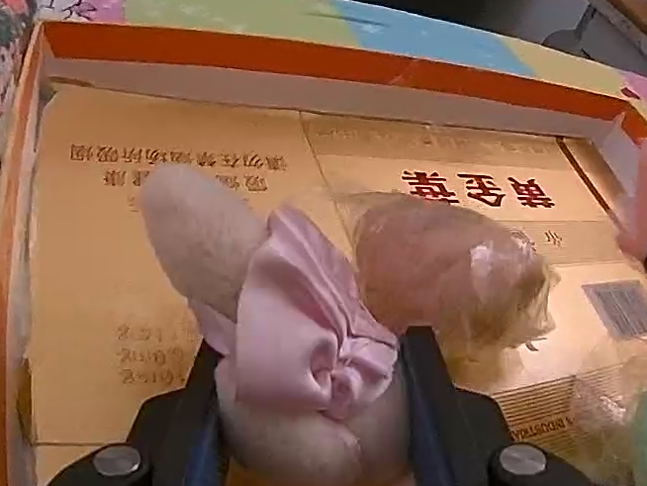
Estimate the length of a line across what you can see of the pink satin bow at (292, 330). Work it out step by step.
True size ≈ 3.1 cm
Edge pixels: (250, 260), (346, 417)
Size in pixels = √((346 − 250)² + (417 − 260)²) = 184 px
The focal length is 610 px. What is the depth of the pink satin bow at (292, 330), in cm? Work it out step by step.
Distance = focal length × true size / size in pixels = 610 × 3.1 / 184 = 10.3 cm
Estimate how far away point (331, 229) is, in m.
0.20
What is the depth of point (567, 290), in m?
0.22
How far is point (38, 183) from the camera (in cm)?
17.5
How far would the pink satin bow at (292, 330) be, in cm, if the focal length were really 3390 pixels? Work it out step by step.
Distance = focal length × true size / size in pixels = 3390 × 3.1 / 184 = 57.1 cm
